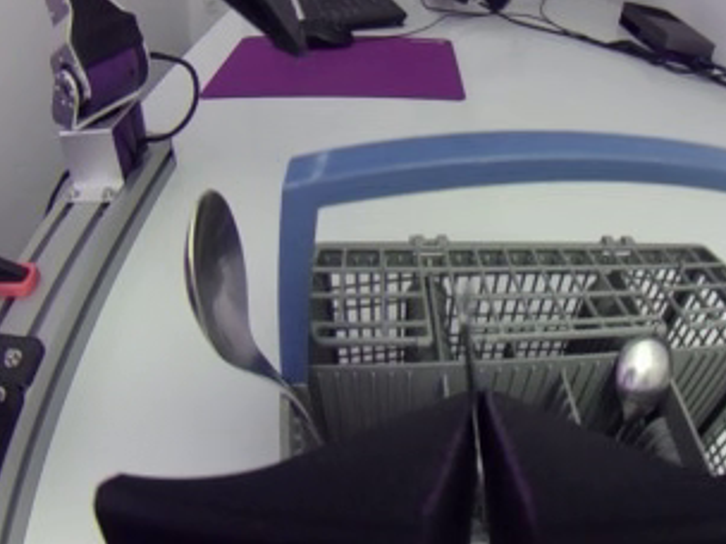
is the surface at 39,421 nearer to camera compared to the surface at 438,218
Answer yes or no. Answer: yes
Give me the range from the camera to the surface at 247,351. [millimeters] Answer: ~189mm
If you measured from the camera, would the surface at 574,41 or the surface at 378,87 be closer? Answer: the surface at 378,87
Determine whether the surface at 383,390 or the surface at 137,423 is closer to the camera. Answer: the surface at 383,390
